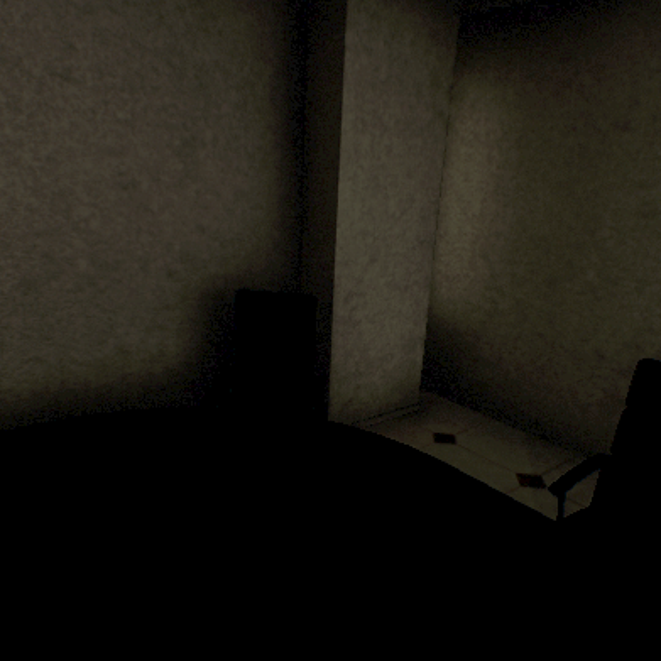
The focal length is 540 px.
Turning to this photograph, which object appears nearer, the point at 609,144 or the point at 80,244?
the point at 80,244

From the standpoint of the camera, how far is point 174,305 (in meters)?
3.44

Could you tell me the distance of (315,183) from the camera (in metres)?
3.70

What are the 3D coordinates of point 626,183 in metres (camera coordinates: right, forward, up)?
(1.88, 3.46, 0.92)

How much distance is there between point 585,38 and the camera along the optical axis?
141 inches

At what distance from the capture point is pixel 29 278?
292 centimetres

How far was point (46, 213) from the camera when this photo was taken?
290 cm

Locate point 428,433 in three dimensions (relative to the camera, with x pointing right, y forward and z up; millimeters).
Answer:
(768, 4121, -814)

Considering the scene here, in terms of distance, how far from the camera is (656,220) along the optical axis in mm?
3338

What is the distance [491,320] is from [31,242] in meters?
3.23

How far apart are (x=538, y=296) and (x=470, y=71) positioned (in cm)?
180

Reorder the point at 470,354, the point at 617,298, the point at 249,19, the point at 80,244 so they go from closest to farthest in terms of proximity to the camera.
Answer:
the point at 80,244
the point at 249,19
the point at 617,298
the point at 470,354

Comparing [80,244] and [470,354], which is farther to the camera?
[470,354]

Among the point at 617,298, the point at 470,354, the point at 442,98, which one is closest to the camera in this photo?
the point at 617,298

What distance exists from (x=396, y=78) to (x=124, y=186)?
1.83m

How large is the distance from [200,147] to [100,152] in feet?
1.88

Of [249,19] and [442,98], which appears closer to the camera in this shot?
[249,19]

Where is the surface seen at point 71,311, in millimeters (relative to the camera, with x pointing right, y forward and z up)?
(-1429, 3077, 88)

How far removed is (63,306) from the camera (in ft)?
9.99

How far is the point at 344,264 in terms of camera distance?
369 cm

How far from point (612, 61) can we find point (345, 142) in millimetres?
1731

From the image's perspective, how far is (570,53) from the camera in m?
3.67

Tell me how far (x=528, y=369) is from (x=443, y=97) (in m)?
2.07
